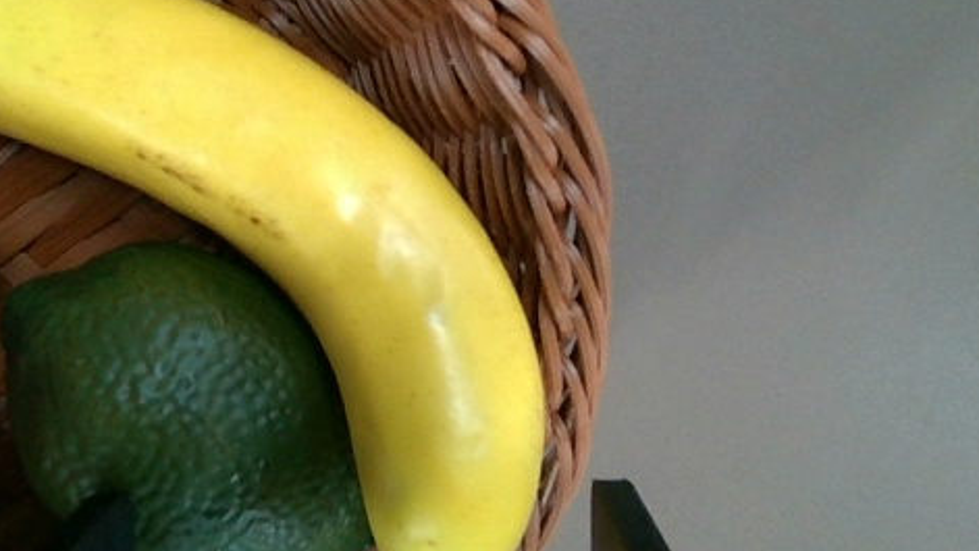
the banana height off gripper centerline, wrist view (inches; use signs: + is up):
3.6
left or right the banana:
left
